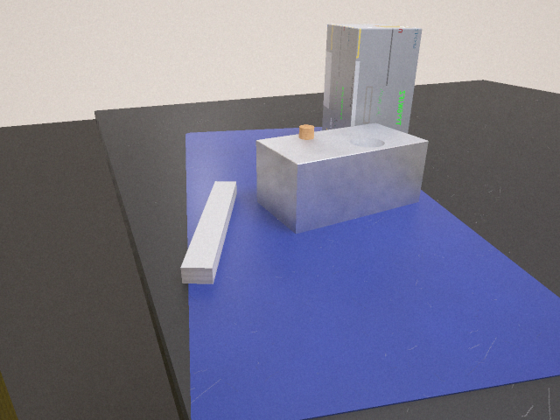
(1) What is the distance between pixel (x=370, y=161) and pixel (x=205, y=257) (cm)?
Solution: 18.2
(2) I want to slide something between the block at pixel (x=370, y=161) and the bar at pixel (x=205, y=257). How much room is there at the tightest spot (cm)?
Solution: 2.4
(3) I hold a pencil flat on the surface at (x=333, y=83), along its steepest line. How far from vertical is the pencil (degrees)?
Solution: 0
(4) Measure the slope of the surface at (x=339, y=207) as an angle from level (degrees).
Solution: 90
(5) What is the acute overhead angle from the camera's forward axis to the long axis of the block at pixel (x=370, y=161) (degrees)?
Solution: 61
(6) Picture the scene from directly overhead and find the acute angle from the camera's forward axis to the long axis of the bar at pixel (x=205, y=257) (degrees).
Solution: 0
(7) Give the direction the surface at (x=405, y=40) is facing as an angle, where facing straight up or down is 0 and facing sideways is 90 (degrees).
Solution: 90
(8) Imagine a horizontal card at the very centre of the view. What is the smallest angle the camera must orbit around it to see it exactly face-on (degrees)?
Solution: 65
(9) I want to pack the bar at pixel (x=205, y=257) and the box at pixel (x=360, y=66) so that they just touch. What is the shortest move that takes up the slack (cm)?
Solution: 14.0
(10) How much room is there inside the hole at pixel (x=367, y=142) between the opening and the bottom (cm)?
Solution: 0.6
